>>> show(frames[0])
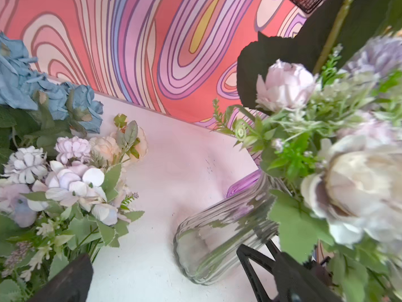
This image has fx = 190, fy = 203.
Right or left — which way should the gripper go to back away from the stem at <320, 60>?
Left
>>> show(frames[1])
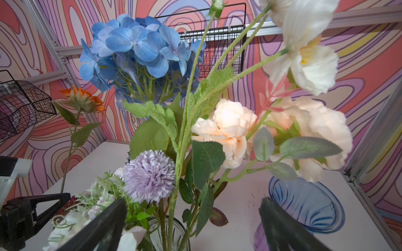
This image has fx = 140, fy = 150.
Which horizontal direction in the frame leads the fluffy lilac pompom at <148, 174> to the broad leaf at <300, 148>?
Right
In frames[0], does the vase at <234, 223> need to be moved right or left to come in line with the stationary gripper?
Left
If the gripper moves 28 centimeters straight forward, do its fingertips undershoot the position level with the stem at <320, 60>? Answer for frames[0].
Nope
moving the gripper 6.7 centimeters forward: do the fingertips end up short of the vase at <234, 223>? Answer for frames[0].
Yep
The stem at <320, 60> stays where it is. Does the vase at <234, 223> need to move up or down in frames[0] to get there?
Up
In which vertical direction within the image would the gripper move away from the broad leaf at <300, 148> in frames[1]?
Down
